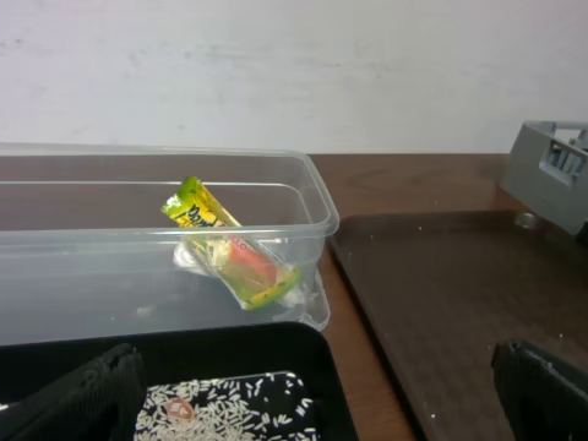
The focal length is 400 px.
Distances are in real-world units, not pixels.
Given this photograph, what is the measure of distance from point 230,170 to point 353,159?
1.024 ft

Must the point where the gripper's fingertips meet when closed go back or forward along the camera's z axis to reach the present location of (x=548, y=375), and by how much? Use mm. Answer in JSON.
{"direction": "back", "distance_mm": 26}

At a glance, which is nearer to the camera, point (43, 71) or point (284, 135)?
point (43, 71)

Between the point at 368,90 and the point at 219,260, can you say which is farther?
the point at 368,90

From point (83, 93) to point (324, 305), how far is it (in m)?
0.416

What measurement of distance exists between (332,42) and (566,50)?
41.9 cm

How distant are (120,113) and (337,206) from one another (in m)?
0.314

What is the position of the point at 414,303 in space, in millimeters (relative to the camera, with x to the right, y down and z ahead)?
(110, 75, 355)

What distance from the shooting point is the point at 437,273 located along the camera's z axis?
15.47 inches

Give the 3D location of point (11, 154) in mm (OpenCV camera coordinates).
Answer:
(-226, -53, 330)

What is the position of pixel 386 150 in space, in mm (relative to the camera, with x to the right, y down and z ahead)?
(157, -119, 665)

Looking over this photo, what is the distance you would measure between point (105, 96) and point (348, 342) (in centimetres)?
44.1

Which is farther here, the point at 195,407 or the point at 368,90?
the point at 368,90

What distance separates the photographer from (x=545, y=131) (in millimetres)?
564

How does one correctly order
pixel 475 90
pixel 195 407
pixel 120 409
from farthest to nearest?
pixel 475 90
pixel 195 407
pixel 120 409

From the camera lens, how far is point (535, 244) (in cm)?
45.6

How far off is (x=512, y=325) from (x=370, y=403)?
0.530 ft

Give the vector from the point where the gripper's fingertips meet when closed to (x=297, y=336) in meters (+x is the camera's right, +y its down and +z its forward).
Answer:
(-0.002, 0.044, 0.173)

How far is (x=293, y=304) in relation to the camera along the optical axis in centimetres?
31.6

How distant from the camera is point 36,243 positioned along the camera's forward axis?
234mm

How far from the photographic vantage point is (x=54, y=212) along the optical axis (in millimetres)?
356

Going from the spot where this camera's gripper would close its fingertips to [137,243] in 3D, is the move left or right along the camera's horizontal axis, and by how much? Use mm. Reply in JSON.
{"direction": "left", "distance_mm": 99}

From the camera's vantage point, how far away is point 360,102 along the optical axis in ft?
1.998

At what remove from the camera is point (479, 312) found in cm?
34.9

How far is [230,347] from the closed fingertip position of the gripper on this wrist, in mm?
183

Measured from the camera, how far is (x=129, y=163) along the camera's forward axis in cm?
34.9

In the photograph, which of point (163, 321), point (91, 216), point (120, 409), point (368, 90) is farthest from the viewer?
point (368, 90)
